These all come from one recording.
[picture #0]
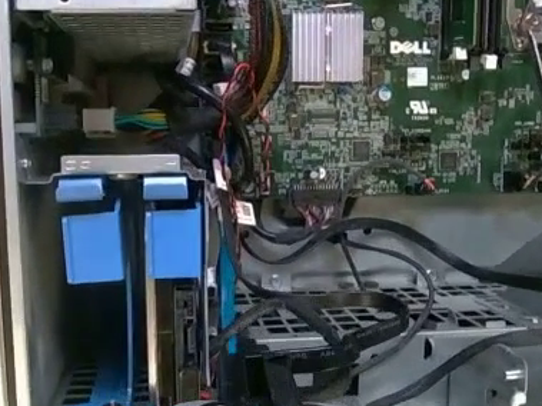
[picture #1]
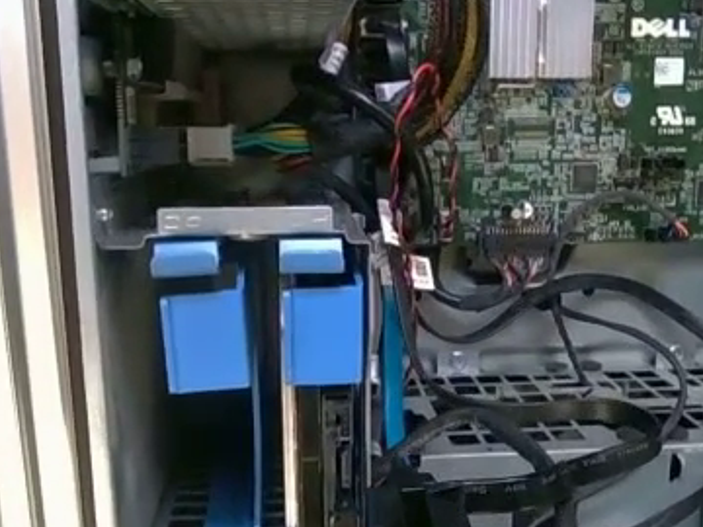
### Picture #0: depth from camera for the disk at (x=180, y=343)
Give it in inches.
8.8

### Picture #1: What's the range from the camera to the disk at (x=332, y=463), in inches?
8.4

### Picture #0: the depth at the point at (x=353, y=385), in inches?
11.7

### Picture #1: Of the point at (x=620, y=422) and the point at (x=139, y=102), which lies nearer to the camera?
point at (x=139, y=102)

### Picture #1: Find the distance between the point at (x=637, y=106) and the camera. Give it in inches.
13.3

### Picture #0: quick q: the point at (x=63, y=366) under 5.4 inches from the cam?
no

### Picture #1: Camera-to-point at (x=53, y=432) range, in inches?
13.7

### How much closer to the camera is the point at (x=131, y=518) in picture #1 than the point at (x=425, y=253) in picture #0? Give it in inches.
6.5

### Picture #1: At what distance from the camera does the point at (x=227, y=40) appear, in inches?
10.5

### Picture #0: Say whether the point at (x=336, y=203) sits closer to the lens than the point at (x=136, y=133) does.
no

